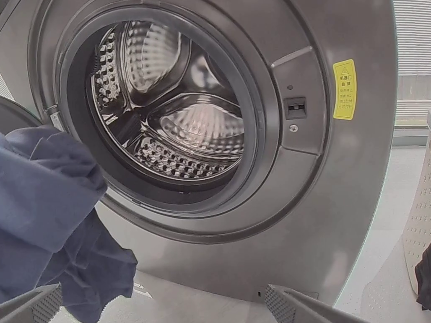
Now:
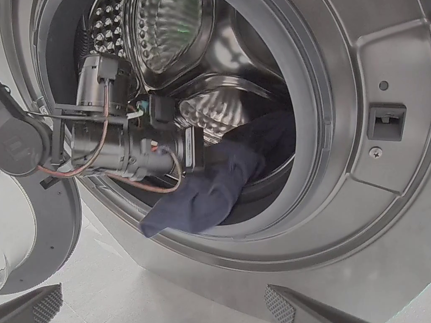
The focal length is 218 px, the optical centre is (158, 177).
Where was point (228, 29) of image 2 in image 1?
[201, 59]
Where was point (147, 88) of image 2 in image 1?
[133, 105]
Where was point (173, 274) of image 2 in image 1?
[159, 266]
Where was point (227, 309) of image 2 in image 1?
[210, 296]
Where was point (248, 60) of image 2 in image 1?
[217, 82]
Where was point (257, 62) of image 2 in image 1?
[224, 82]
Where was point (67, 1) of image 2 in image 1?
[92, 34]
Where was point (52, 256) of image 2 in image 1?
hidden
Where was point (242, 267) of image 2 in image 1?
[219, 240]
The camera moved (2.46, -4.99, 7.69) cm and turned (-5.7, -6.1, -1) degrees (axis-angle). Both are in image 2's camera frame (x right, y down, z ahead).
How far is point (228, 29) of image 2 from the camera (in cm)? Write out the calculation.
Same point in image 1: (201, 59)
Lens distortion: too large to triangulate
Estimated depth ≈ 32.4 cm
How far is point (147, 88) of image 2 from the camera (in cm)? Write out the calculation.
Same point in image 1: (133, 105)
Lens distortion: too large to triangulate
Estimated depth ≈ 55.3 cm
